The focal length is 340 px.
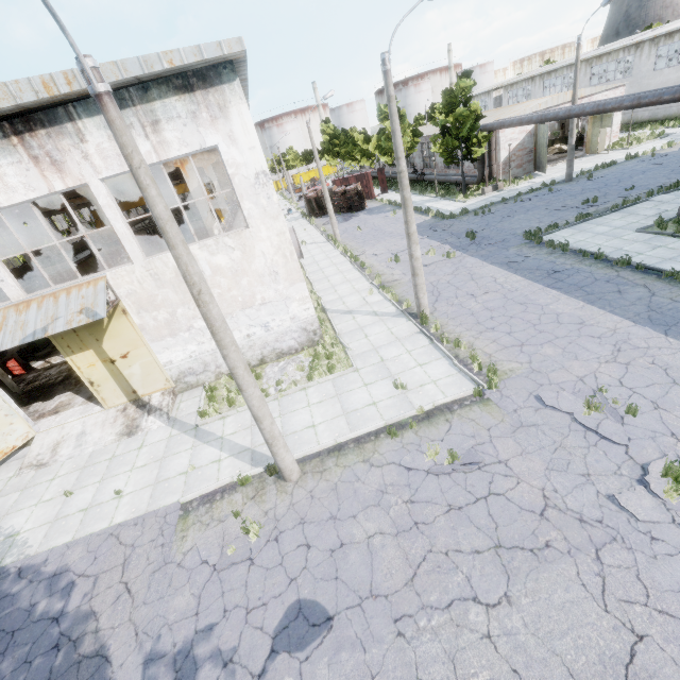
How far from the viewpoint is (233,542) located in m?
7.88

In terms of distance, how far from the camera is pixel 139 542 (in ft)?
28.0

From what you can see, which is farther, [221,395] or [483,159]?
[483,159]

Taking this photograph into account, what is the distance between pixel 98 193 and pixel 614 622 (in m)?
15.6

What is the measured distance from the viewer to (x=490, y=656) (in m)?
5.19

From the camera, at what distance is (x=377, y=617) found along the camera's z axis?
5.96m

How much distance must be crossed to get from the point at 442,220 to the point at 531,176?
436 inches

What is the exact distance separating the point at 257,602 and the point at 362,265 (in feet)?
59.7

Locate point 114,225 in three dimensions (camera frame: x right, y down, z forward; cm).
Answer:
(-732, -370, 1102)

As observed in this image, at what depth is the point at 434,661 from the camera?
5.30 m

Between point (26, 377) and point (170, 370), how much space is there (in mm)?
12335

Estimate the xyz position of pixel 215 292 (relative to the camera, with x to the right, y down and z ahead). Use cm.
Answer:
(-466, -177, 1270)

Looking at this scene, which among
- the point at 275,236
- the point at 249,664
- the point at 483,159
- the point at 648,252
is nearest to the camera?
the point at 249,664

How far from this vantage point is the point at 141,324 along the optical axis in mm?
12609

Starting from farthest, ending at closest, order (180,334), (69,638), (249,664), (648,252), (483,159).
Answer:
1. (483,159)
2. (648,252)
3. (180,334)
4. (69,638)
5. (249,664)

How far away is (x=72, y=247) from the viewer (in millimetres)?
31109

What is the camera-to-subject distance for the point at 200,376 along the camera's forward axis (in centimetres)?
1407

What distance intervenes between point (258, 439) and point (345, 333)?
6.21 m

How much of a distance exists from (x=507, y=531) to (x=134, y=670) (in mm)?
7387

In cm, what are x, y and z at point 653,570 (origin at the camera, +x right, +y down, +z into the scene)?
(513, 376, 555)

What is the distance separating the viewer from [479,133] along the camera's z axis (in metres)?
27.5

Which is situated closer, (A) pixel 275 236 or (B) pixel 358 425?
(B) pixel 358 425
